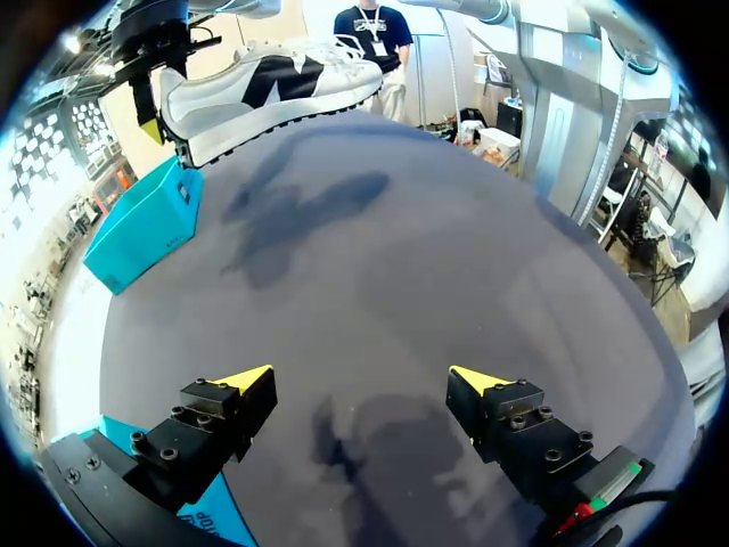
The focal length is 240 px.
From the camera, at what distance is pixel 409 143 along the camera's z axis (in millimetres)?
524

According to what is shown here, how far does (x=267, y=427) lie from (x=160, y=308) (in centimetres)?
30.2

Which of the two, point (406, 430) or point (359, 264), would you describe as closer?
point (406, 430)

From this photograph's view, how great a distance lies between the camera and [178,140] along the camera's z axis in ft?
0.51

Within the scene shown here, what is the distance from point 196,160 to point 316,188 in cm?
28.4

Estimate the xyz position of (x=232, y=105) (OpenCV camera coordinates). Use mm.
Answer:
(-122, -163, 158)

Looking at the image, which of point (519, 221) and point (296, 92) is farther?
point (519, 221)

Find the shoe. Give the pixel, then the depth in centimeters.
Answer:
[275,86], 17.5 centimeters

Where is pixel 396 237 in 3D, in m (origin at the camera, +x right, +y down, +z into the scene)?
(0.047, -0.057, 0.327)

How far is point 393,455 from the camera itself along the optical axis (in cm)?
17.1

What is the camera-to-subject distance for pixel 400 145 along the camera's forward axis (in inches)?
20.47

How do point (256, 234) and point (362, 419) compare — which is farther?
point (256, 234)

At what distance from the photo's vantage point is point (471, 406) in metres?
0.08

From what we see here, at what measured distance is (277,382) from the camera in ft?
0.74

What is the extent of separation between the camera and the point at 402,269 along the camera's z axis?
0.963 feet

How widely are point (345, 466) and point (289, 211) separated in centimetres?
38.9

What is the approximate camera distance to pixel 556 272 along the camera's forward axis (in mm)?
255

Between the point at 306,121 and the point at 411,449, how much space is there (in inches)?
40.73
